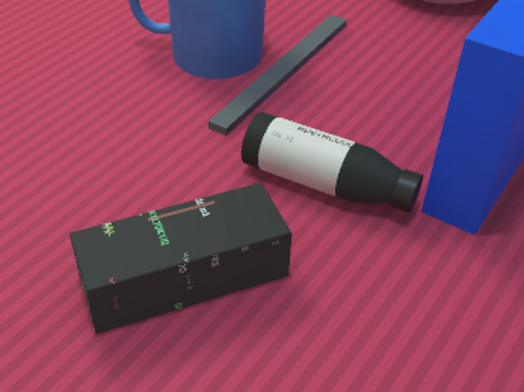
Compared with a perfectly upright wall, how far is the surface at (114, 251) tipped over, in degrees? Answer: approximately 90°
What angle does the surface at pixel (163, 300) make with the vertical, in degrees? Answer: approximately 0°
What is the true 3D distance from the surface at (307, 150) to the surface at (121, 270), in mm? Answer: approximately 174 millimeters
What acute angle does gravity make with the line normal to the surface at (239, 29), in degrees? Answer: approximately 89°
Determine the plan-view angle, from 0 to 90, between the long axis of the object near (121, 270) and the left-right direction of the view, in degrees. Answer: approximately 23°
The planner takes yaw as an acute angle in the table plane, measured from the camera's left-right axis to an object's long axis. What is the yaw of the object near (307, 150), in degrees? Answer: approximately 27°
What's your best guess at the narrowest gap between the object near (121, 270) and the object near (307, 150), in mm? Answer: approximately 44 millimeters
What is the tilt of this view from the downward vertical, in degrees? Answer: approximately 46°
